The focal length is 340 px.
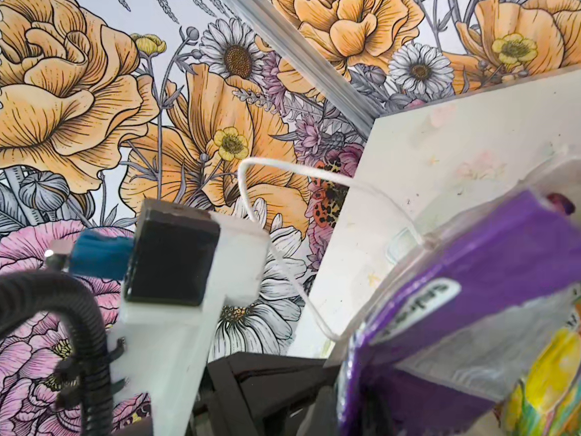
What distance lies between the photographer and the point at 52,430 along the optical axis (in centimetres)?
53.9

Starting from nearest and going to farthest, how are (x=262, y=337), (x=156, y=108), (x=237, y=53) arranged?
(x=156, y=108)
(x=237, y=53)
(x=262, y=337)

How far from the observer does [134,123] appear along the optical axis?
57.2 centimetres

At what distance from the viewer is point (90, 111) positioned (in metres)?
0.544

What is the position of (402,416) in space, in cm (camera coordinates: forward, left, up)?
(10.0, -3.5, -5.7)

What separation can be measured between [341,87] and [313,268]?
38.0cm

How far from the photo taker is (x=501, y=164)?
0.447m

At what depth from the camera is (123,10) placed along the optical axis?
21.97 inches

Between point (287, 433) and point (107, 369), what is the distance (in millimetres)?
80

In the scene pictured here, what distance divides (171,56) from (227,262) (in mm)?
553

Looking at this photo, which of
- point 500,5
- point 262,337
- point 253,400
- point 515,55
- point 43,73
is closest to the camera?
point 253,400

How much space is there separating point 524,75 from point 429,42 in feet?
0.535

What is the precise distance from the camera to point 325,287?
66.0 centimetres

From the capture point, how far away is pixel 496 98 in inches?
19.69

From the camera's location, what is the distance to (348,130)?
0.786 metres

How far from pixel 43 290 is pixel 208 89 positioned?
575mm

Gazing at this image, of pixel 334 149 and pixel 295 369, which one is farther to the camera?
pixel 334 149

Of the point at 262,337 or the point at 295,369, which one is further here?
the point at 262,337

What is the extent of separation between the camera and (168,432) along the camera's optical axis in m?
0.142

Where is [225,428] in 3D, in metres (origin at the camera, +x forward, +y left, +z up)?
(0.153, 0.026, -0.084)

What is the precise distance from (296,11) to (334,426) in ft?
2.221

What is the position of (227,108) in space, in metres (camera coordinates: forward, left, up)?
(0.640, 0.108, 0.185)

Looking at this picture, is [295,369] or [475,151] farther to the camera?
[475,151]
